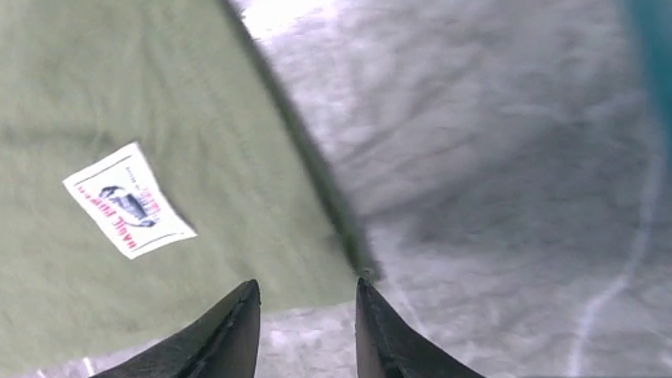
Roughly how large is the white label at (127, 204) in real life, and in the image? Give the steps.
Physical size ~ 3.9 cm
Opposite edges: (99, 161), (154, 247)
Apparent size = sqrt((154 - 99)**2 + (247 - 161)**2) = 102 px
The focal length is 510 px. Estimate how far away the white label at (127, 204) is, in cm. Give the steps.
Depth = focal length * physical size / apparent size = 510 * 3.9 / 102 = 19.5 cm
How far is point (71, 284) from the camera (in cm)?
22.8
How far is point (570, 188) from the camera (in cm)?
14.1
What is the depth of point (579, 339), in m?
0.161
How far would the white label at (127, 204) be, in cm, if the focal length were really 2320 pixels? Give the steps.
Depth = focal length * physical size / apparent size = 2320 * 3.9 / 102 = 88.7 cm
